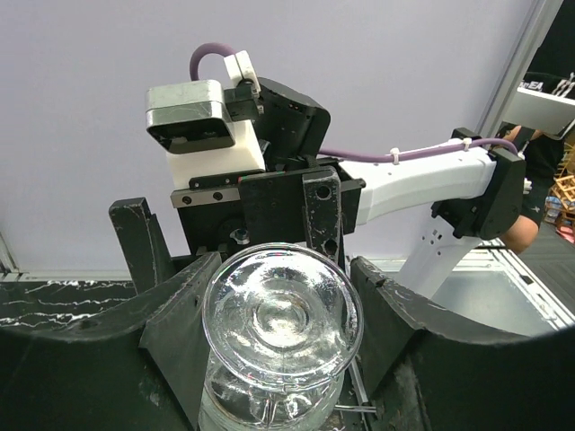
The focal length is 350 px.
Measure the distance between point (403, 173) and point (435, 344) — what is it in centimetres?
32.3

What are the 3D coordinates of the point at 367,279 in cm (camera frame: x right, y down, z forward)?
(2.5, 2.0, 11.3)

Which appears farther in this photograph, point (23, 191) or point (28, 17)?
point (23, 191)

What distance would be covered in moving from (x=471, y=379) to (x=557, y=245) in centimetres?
314.9

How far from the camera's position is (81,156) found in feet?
2.216

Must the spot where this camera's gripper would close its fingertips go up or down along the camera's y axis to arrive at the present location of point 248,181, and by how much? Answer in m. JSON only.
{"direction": "up", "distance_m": 0.042}

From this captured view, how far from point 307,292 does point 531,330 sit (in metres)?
0.883

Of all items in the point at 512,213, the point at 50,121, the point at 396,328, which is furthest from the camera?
the point at 50,121

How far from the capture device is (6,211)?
71.7cm

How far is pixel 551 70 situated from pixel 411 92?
36.9 cm

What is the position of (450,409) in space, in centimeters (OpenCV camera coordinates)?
(2.8, 3.3, 6.1)

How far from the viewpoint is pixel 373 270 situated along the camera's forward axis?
121 millimetres

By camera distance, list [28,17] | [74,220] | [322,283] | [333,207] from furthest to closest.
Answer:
[74,220]
[28,17]
[333,207]
[322,283]

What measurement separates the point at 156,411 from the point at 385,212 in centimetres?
32.9

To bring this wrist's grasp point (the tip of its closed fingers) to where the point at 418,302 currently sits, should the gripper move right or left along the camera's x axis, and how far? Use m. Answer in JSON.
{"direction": "right", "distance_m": 0.036}

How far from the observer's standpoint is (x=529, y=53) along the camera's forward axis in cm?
65.0

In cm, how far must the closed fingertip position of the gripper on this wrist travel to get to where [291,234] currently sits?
8.3

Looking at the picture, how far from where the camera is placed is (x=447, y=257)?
0.490 m

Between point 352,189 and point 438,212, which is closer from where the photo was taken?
point 352,189

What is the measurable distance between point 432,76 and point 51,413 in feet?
2.515

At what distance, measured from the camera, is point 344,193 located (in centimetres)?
31.7

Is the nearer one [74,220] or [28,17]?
[28,17]

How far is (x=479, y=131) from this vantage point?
29.39 inches

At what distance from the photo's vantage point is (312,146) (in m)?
0.303

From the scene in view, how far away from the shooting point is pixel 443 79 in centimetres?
68.4

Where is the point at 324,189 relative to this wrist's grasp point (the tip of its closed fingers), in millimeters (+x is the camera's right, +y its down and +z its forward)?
(23, -36, 54)

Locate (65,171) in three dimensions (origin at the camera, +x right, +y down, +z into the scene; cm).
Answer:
(-44.3, -9.5, 68.7)
